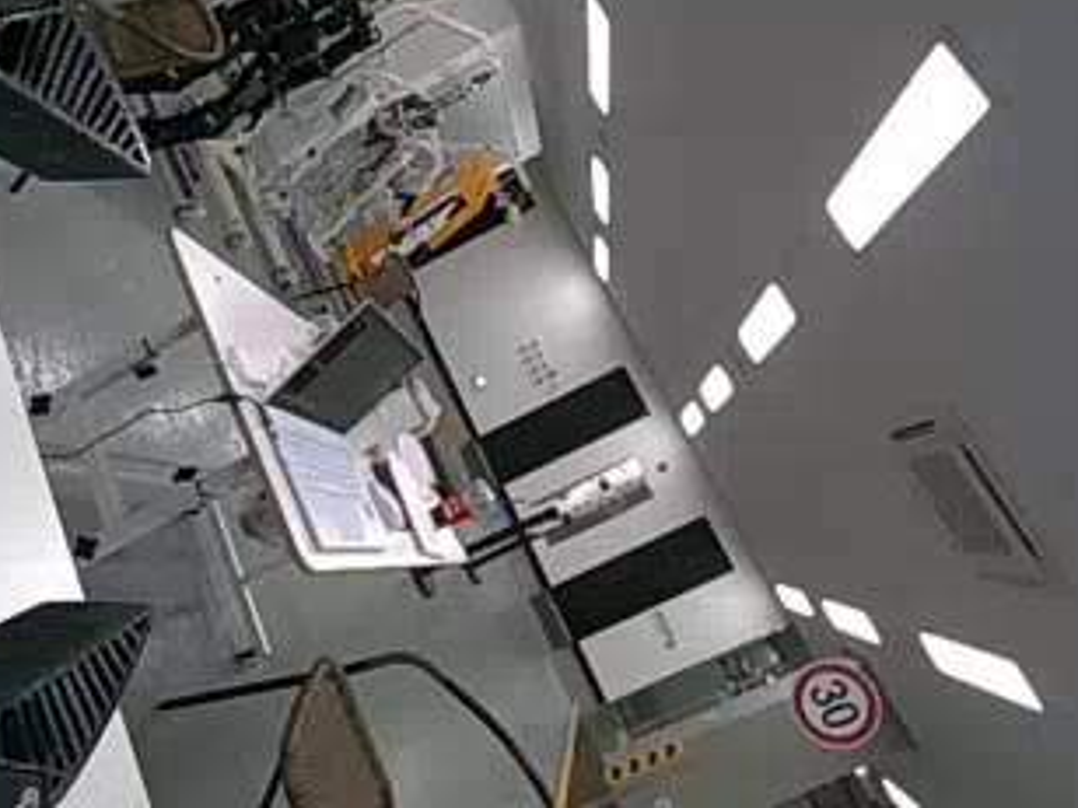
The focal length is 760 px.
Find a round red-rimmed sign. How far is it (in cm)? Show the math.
Location: (834, 694)
Edge pixels: (838, 659), (838, 746)
Span in the image = 746 - 659 = 87 px
True span: about 47.4 cm
Distance from the camera = focal length * true span / span in the image = 760 * 47.4 / 87 = 414.1 cm
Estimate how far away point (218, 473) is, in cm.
121.3
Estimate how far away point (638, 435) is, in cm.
855.5
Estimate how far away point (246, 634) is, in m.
2.293
